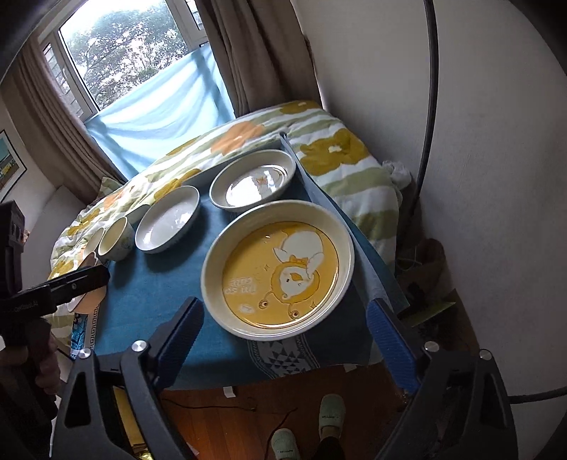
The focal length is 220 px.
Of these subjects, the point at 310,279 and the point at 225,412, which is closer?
the point at 310,279

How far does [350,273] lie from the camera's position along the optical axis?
8.73 inches

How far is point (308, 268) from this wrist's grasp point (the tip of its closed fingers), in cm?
14.4

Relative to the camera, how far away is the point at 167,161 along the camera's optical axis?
1083 mm

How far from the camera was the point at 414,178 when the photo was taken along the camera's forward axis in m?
0.650

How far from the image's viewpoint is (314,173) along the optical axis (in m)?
0.665

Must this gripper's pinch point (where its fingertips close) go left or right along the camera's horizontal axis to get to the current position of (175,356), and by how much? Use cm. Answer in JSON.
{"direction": "left", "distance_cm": 4.6}

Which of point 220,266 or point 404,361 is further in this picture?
point 220,266

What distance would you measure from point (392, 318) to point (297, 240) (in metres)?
0.223

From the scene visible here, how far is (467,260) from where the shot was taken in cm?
47.9

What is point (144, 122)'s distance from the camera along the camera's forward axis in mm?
1174

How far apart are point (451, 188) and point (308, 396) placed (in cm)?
93.2

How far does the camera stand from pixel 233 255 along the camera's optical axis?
0.312 meters

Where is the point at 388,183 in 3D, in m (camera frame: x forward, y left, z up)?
(0.551, -0.297, 0.166)

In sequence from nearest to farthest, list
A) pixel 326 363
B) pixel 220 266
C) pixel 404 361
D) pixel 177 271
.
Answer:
pixel 404 361, pixel 326 363, pixel 220 266, pixel 177 271

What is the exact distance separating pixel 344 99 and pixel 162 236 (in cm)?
101.5

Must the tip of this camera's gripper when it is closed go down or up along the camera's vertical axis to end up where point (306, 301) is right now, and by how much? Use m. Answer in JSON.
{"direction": "down", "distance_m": 0.033}

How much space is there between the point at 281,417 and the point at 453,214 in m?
1.010

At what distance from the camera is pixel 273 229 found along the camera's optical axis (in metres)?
0.322

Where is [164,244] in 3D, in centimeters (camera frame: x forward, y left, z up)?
(35.3, 21.8, -0.6)

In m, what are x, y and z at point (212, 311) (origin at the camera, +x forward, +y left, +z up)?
(0.237, 0.085, -0.083)

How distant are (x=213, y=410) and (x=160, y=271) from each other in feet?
2.946

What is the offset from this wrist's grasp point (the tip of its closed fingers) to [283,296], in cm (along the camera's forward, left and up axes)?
(12.8, 0.2, -3.0)

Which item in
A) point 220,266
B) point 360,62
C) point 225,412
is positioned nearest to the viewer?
point 220,266

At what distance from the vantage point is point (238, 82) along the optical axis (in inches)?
41.39
